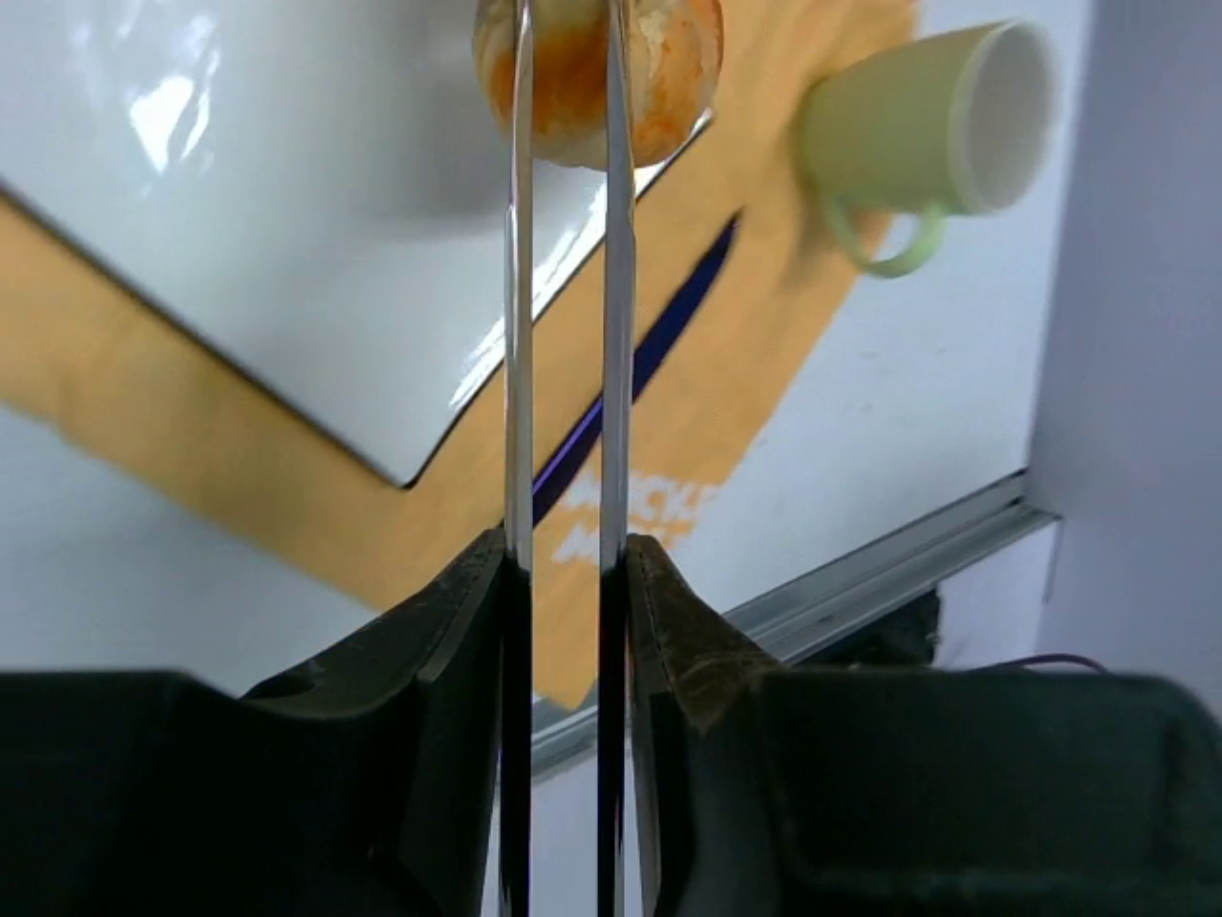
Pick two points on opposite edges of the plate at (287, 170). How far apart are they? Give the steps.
Real size ≈ 14.7 cm
Edge pixels: (73, 242), (503, 242)
Size in pixels = 503 − 73 = 430 px
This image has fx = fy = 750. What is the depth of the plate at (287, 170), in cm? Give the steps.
Distance = focal length × real size ÷ size in pixels = 750 × 14.7 ÷ 430 = 25.6 cm
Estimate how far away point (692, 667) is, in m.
0.081
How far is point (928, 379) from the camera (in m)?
0.530
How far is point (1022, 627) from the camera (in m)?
0.732
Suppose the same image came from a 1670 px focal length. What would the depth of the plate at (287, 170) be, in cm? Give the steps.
Distance = focal length × real size ÷ size in pixels = 1670 × 14.7 ÷ 430 = 57.1 cm
